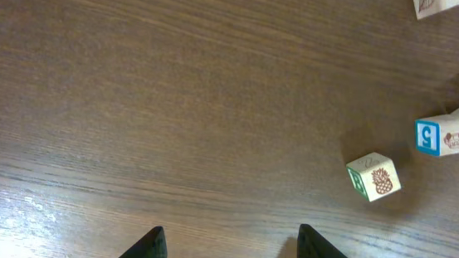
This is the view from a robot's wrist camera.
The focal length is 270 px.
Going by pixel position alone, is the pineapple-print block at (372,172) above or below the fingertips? above
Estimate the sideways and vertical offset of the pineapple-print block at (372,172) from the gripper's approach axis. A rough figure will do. right 12 cm, down 5 cm
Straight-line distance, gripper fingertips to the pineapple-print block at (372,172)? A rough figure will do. 19 cm
